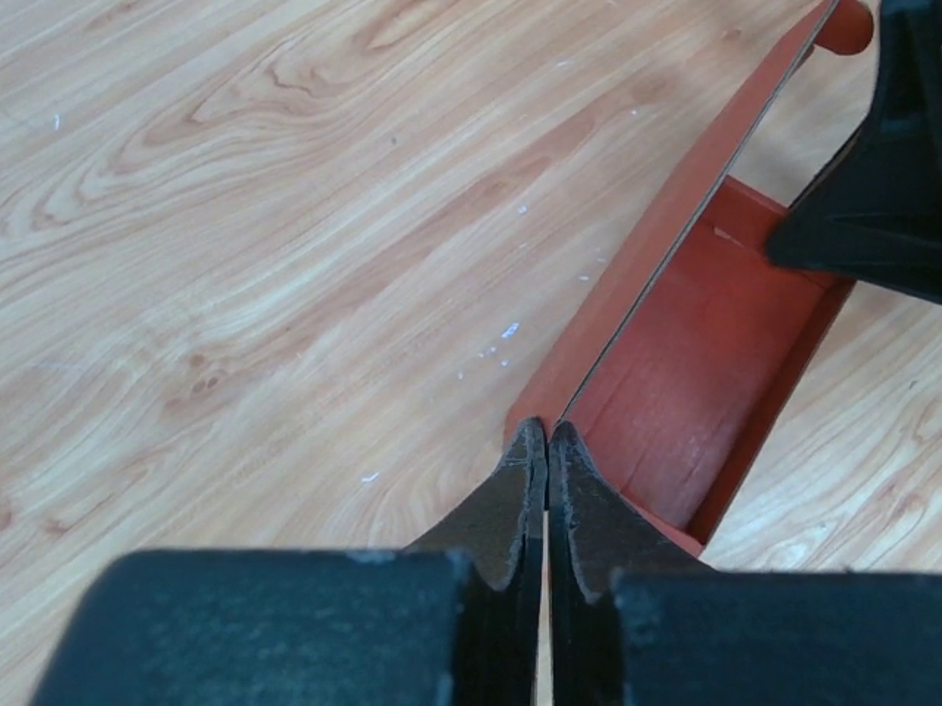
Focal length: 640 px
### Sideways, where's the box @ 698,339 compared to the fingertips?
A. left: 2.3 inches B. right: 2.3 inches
B

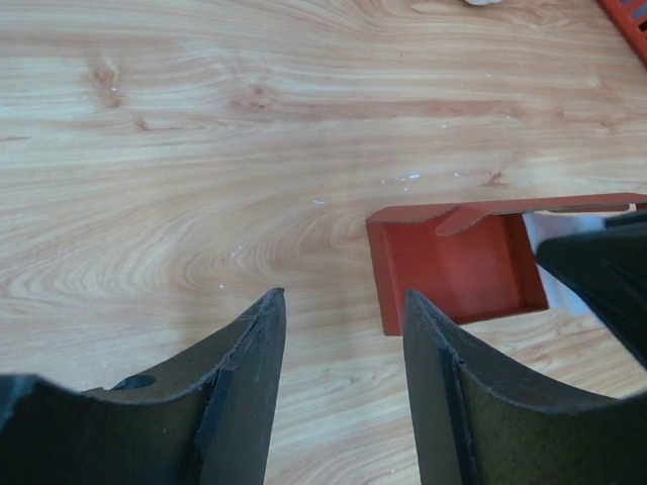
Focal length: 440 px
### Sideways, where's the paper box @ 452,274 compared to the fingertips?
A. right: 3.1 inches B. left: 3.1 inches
A

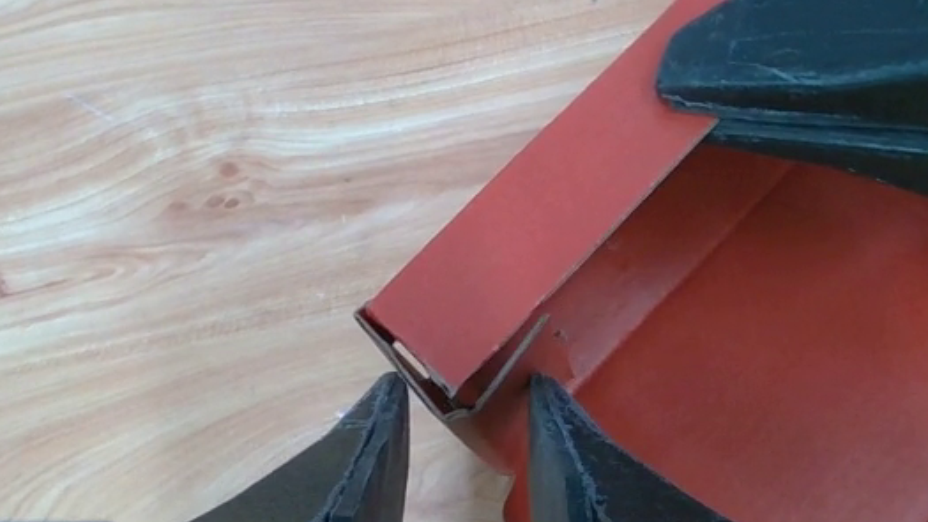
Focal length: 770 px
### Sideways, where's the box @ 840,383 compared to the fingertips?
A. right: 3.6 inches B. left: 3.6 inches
A

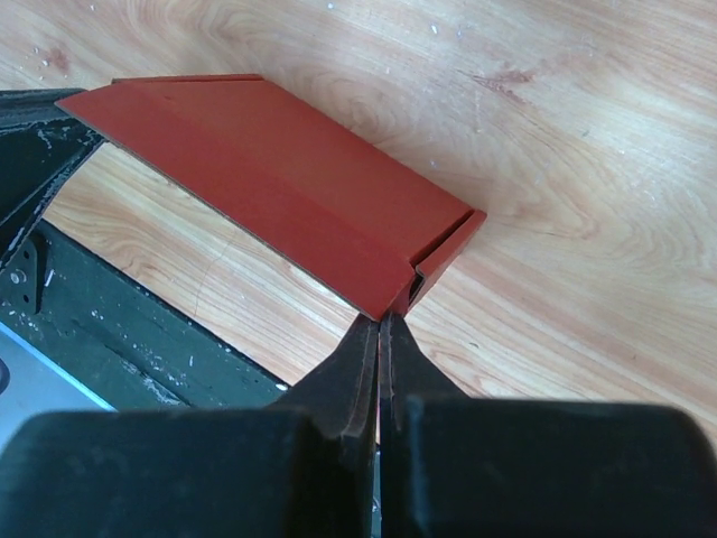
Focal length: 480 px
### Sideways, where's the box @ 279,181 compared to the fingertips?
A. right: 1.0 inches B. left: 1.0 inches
B

